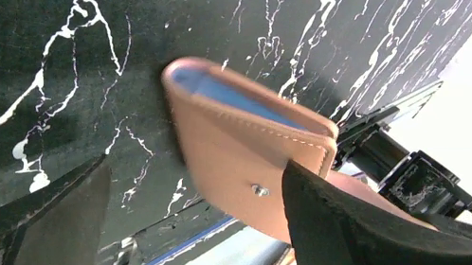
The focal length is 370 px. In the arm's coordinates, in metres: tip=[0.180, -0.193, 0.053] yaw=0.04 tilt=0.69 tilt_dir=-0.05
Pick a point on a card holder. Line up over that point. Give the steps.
Card holder: pixel (240, 132)
Going straight down, the gripper lands at: (140, 102)
Error right in the image ≈ 0.028 m
Error up in the image ≈ -0.007 m
Image right, in the arm's axes = (cos(yaw), sin(yaw)) = (cos(0.04), sin(0.04)) = (0.999, 0.040)
Image up, in the arm's axes = (-sin(yaw), cos(yaw)) = (-0.040, 0.999)
Move = error right × image right + error up × image up = 0.028 × (0.999, 0.040) + (-0.007) × (-0.040, 0.999) = (0.028, -0.006) m
Target = tip + move = (0.180, -0.193) + (0.028, -0.006) = (0.208, -0.199) m
Length of the move = √(0.028² + (-0.006)²) = 0.029 m
Already lined up (within 0.02 m)? 0.029 ≥ 0.02, so no
